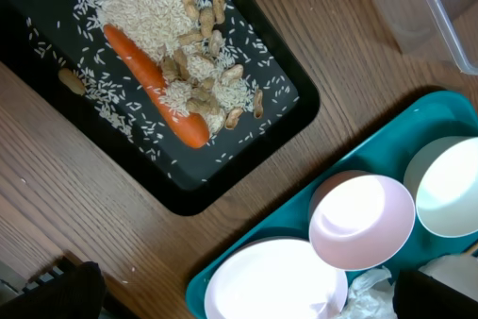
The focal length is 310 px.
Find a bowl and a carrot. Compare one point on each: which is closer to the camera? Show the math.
Bowl: pixel (461, 176), depth ≈ 37.0 cm
Carrot: pixel (190, 130), depth ≈ 29.3 cm
Comparison: 29.3 < 37.0
Answer: carrot
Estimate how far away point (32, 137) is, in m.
0.305
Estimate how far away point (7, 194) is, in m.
0.323
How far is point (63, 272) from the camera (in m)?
0.355
